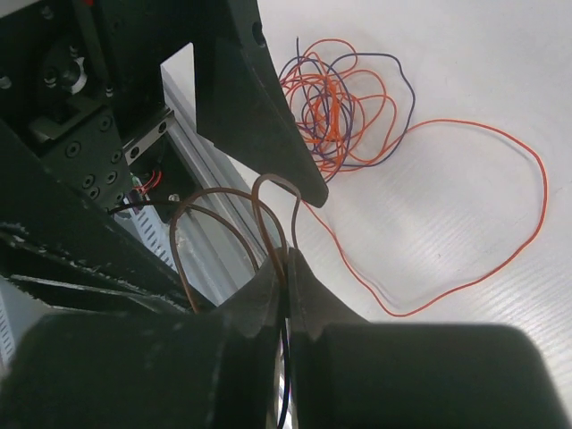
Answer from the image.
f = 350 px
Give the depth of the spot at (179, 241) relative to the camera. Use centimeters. 43.1 centimetres
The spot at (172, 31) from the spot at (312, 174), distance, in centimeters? 8.2 centimetres
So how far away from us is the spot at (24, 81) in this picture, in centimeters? 10.5 centimetres
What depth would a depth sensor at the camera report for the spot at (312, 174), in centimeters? 16.9 centimetres
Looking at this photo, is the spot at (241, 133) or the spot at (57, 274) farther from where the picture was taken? the spot at (241, 133)
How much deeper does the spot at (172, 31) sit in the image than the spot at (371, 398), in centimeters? 9.9 centimetres
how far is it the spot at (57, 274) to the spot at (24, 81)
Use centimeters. 6.0 centimetres
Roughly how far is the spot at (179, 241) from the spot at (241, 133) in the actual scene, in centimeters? 29.3 centimetres
